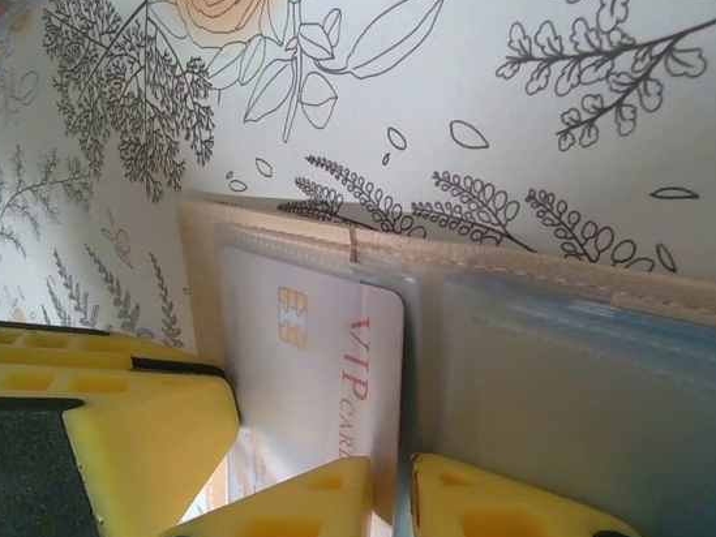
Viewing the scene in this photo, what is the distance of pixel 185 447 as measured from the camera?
108mm

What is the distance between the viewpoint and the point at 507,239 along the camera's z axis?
0.247ft

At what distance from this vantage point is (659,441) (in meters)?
0.063

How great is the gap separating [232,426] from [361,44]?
0.091 m

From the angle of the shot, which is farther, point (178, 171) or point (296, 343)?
point (178, 171)

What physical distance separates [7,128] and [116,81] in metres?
0.089

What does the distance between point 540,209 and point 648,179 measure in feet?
0.047

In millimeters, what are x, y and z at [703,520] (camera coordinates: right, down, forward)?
(44, 32, 61)

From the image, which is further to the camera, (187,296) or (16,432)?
(187,296)

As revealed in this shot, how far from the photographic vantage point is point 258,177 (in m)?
0.109

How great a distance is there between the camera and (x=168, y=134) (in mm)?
128

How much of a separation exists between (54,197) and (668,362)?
19.3 centimetres

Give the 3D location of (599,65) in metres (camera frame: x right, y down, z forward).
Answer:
(0.030, -0.025, 0.062)

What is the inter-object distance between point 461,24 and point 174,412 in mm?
88

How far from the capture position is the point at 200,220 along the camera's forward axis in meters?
0.126

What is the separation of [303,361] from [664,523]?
6.7 cm

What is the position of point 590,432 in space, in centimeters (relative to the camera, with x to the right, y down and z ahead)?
(3.2, 2.3, 6.8)

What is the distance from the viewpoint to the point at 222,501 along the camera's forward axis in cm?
15.0

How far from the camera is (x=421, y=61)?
78 millimetres

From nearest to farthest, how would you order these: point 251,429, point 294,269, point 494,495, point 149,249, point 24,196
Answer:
point 494,495
point 294,269
point 251,429
point 149,249
point 24,196

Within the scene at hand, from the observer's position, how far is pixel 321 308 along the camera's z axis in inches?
3.81

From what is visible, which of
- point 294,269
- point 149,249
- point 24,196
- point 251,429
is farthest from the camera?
point 24,196

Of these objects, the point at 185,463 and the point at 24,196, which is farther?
the point at 24,196
